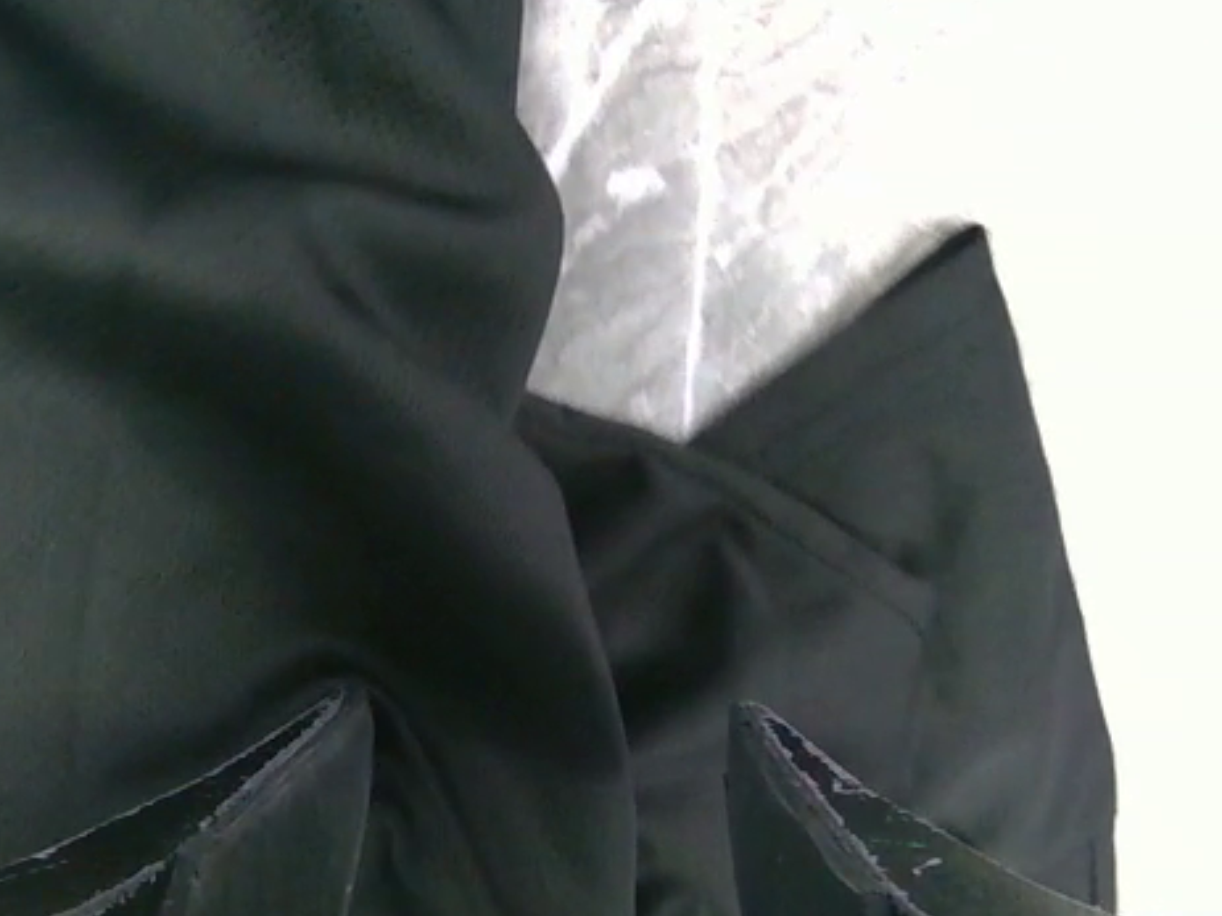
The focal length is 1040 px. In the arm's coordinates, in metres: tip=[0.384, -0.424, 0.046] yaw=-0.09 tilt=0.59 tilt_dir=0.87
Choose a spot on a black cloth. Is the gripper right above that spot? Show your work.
Black cloth: at (154, 265)
Spot straight below the gripper: (529, 697)
Offset right in the image ≈ -0.044 m
Offset up in the image ≈ 0.063 m
Image right, in the arm's axes = (cos(yaw), sin(yaw)) = (cos(-0.09), sin(-0.09)) = (0.996, -0.090)
Image up, in the arm's axes = (-sin(yaw), cos(yaw)) = (0.090, 0.996)
Move = offset right · image right + offset up · image up = -0.044 · (0.996, -0.090) + 0.063 · (0.090, 0.996) = (-0.038, 0.067) m
Target = tip + move = (0.384, -0.424) + (-0.038, 0.067) = (0.346, -0.357) m
Length of the move = √((-0.038)² + 0.067²) = 0.077 m
Lined up (within 0.02 m)? 0.077 ≥ 0.02, so no
